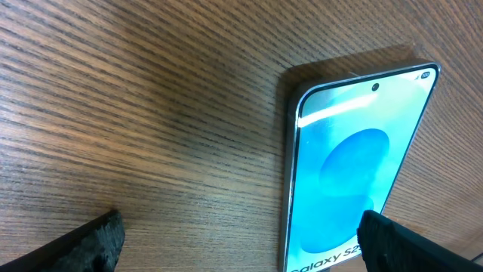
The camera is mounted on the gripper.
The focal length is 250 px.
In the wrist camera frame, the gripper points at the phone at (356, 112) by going up.
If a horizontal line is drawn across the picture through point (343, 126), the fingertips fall below it.
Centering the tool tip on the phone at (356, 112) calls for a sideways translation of 5cm right.
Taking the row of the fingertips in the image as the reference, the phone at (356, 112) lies above it.
